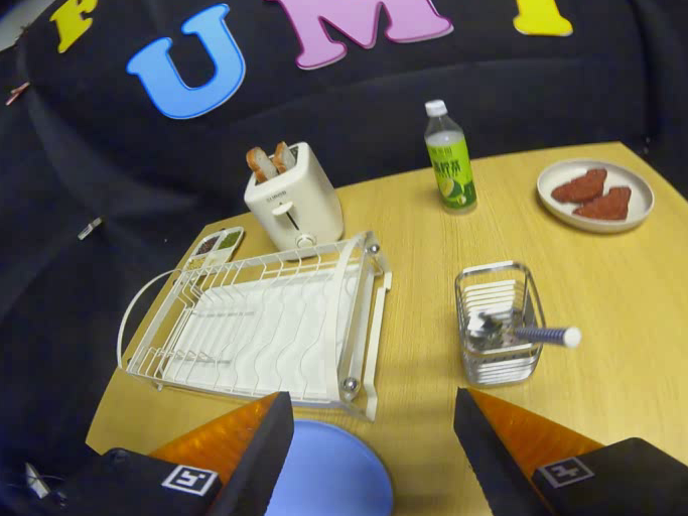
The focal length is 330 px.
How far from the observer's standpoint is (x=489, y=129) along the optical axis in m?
0.636

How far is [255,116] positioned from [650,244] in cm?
81.6

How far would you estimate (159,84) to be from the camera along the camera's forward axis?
627 mm

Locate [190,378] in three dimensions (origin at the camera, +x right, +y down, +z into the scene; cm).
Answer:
(-24.4, 21.1, 44.5)

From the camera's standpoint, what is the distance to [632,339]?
23.1cm

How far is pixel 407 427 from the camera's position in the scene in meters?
0.273

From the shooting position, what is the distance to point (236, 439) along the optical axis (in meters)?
0.094

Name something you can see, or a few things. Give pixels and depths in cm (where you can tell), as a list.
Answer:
- wire basket (502, 313)
- counter (649, 326): 22.9 cm
- blue plate (326, 497): 23.5 cm
- white dish rack (266, 326): 46.2 cm
- toaster (293, 195): 49.2 cm

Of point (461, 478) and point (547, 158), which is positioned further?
point (547, 158)

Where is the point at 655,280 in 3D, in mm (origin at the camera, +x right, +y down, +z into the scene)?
(367, 27, 260)

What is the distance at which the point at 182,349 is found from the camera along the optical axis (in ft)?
1.648

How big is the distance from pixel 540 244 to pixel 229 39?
30.38 inches

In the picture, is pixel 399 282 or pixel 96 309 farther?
pixel 96 309

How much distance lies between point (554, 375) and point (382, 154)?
63.8 centimetres

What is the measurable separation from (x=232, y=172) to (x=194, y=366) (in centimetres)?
57.7

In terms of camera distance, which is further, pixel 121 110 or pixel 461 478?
pixel 121 110

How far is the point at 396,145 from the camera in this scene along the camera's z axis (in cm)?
70.7

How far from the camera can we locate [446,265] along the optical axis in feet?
1.404
